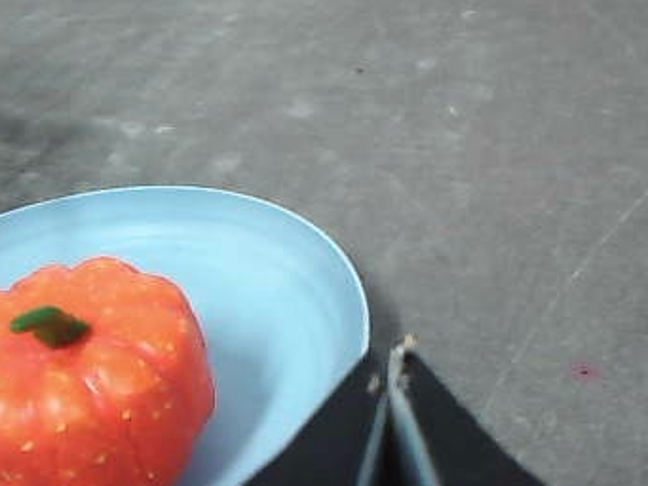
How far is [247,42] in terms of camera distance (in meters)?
0.557

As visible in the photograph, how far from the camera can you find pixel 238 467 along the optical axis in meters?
0.273

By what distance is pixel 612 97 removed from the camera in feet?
1.454

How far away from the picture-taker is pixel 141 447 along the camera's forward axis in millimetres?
240

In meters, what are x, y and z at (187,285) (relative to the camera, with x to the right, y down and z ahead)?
(-0.055, 0.017, 0.349)

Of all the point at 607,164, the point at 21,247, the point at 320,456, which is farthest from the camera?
the point at 607,164

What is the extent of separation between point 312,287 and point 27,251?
0.124m

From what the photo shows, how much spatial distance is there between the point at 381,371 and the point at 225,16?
1.688 feet

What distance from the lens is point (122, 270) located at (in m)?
0.270

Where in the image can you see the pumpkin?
(67,392)

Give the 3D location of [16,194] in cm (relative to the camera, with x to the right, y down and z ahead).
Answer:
(-14.9, -2.4, 42.9)

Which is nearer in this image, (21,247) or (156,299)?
(156,299)

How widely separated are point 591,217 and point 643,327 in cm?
7.0

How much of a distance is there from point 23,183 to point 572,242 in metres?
0.268

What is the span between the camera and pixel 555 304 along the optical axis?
0.318 m

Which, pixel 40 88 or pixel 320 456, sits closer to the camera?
pixel 320 456

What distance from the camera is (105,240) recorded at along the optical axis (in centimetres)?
36.9

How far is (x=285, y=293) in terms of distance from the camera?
0.332 meters
